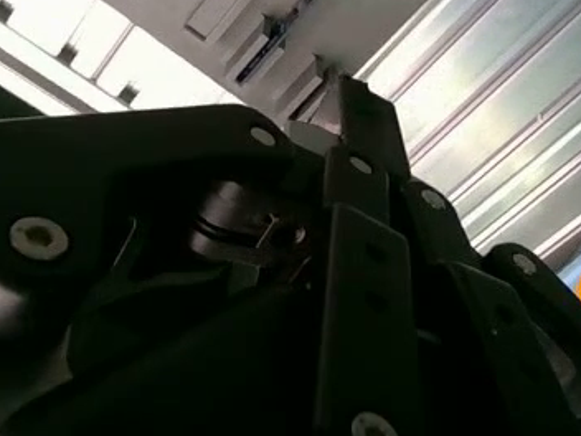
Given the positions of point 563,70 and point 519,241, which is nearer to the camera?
point 563,70

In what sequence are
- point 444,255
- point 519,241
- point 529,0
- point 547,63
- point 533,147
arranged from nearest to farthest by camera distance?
point 444,255, point 529,0, point 547,63, point 533,147, point 519,241

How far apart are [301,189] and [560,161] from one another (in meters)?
0.327

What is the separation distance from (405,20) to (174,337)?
0.988 ft

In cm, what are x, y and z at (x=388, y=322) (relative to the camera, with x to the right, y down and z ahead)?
(1.3, 1.3, 8.5)

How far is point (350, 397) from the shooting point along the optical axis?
2.83 inches

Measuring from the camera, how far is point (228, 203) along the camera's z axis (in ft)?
0.363

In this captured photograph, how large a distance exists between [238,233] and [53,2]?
29.1cm

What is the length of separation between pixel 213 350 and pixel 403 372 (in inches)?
0.88

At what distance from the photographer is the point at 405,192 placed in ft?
0.407

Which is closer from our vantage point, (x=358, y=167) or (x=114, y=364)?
(x=114, y=364)

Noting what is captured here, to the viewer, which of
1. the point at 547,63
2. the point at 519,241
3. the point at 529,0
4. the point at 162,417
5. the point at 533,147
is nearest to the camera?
the point at 162,417

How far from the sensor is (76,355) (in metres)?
0.080

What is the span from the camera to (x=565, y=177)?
406mm

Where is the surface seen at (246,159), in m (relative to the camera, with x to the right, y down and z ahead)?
(-0.007, -0.010, 0.109)

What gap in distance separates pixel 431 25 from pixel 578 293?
0.646 feet

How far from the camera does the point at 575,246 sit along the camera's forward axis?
43.6cm

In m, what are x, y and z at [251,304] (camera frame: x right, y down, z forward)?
(-0.005, 0.011, 0.085)

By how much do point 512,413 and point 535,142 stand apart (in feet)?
1.131

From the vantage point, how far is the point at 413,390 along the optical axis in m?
0.077

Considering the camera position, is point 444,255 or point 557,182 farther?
point 557,182

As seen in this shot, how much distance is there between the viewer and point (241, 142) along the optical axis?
111 mm

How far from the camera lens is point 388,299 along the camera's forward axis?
8.8cm
